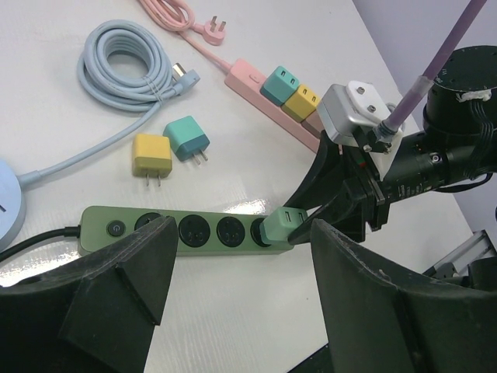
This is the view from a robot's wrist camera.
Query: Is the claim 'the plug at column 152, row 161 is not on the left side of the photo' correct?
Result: no
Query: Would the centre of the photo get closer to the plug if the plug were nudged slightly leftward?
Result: no
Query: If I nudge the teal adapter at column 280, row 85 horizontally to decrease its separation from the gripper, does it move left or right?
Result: left
